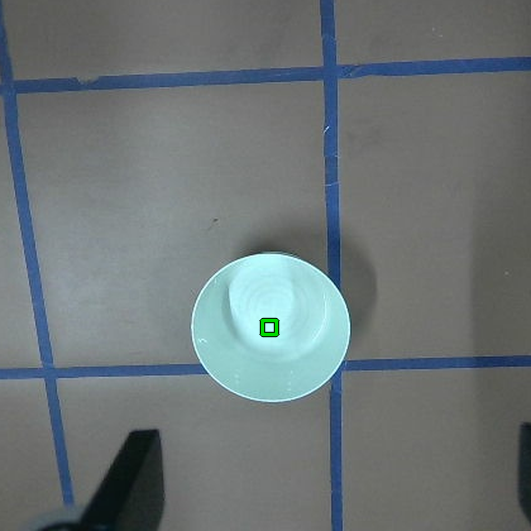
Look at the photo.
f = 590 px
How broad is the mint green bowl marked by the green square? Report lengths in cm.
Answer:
The real-world width of the mint green bowl marked by the green square is close to 12.0 cm.
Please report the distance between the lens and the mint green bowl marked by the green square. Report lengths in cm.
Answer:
Seen from the camera, the mint green bowl marked by the green square lies at a depth of 48.3 cm.
